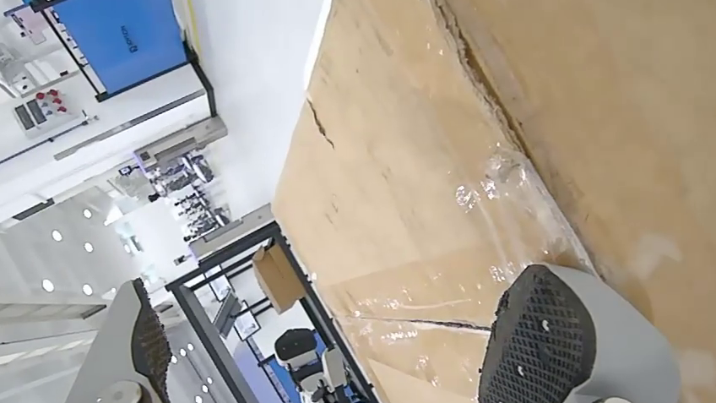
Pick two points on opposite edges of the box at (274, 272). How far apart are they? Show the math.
Actual span ≈ 21.4 cm
Endpoints: (260, 248), (292, 304)
Apparent span = √((292 − 260)² + (304 − 248)²) = 64 px
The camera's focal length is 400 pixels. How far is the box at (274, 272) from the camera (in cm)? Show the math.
Depth = focal length × actual span ÷ apparent span = 400 × 21.4 ÷ 64 = 133.8 cm
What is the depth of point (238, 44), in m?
2.841
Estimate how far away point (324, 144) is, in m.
0.179
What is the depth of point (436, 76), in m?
0.098
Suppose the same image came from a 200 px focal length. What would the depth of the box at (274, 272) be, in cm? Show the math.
Depth = focal length × actual span ÷ apparent span = 200 × 21.4 ÷ 64 = 66.9 cm
